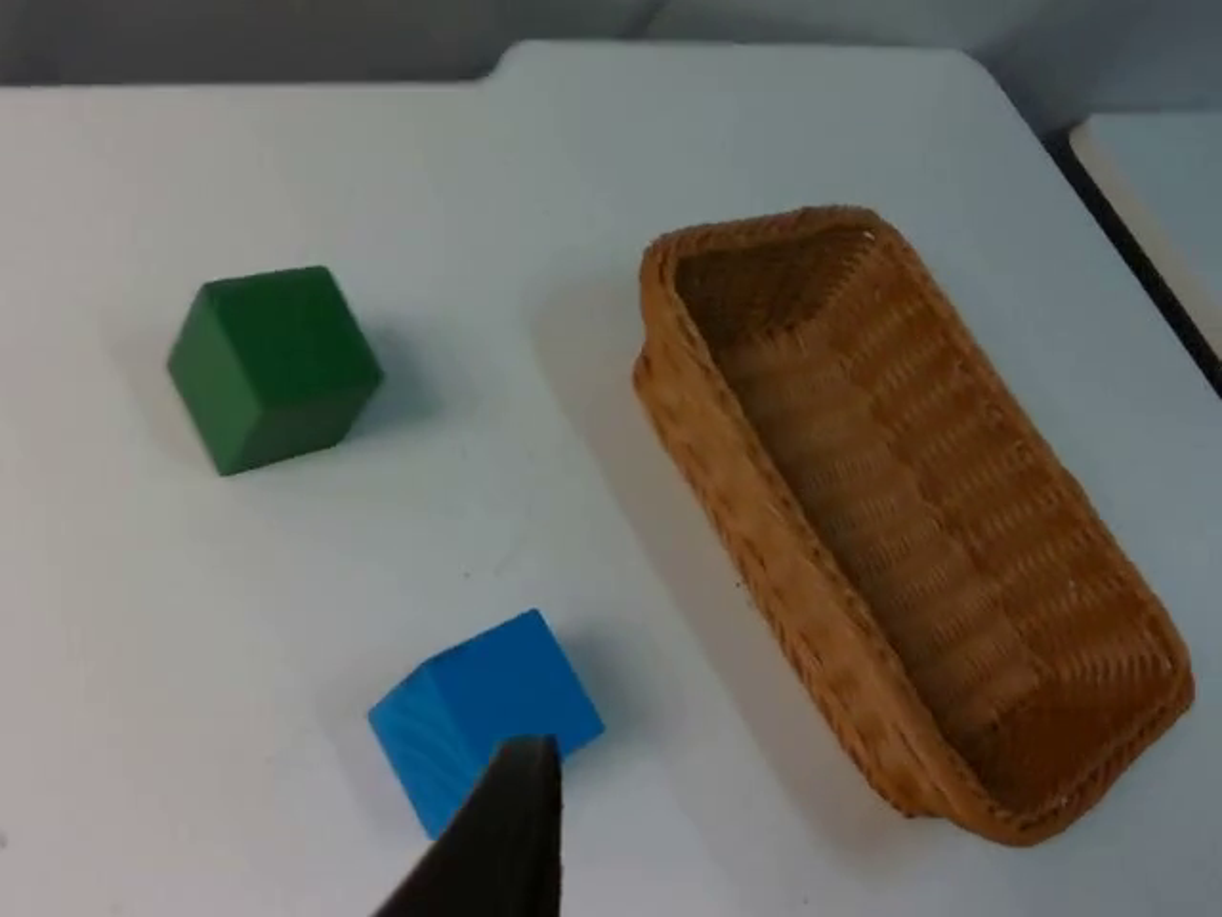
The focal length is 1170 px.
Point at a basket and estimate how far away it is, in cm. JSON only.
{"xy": [898, 516], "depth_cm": 60.3}
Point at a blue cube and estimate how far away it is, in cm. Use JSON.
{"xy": [484, 717], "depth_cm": 37.0}
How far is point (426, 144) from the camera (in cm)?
56.8
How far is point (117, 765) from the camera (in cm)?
35.6
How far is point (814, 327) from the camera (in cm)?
64.0
